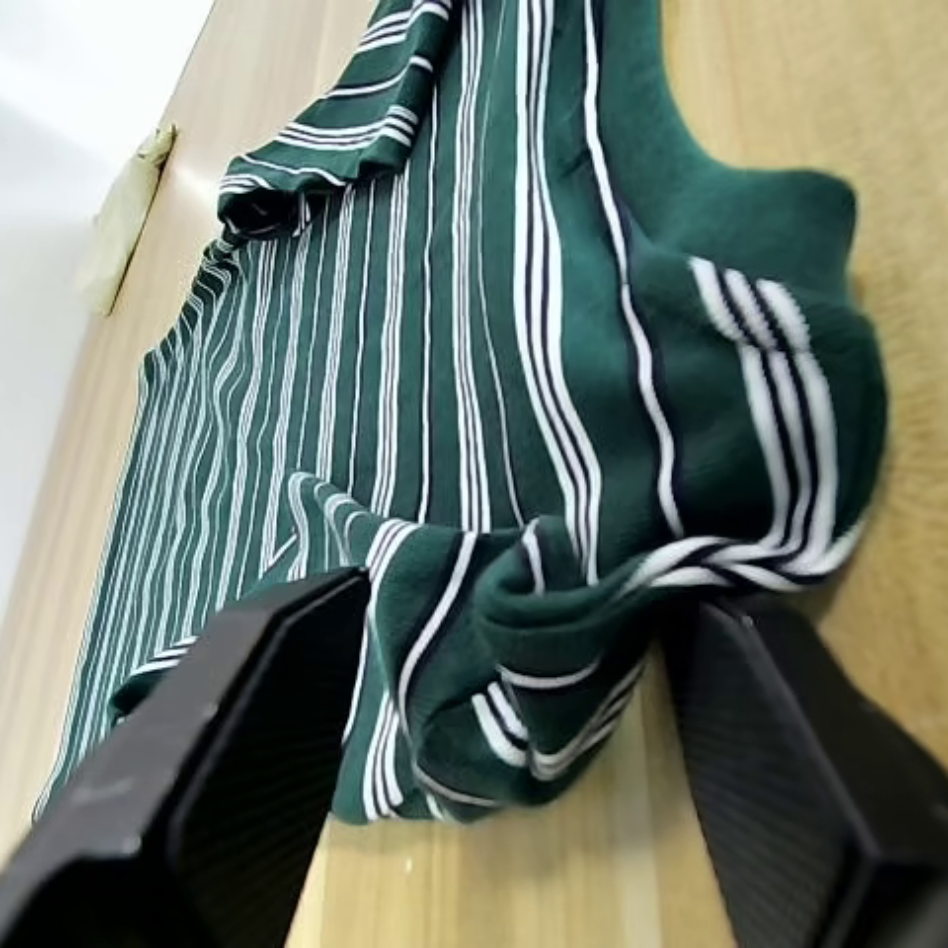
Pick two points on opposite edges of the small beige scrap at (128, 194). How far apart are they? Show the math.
True size: about 19.0 cm
Opposite edges: (87, 306), (152, 132)
Size in pixels = sqrt((152 - 87)^2 + (306 - 132)^2) = 186 px
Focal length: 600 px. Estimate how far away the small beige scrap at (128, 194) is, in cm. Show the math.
Depth = focal length * true size / size in pixels = 600 * 19.0 / 186 = 61.3 cm
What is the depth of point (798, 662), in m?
0.06
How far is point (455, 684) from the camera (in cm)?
9.4
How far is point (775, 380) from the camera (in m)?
0.08
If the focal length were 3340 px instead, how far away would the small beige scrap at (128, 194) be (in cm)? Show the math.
Depth = focal length * true size / size in pixels = 3340 * 19.0 / 186 = 341.2 cm
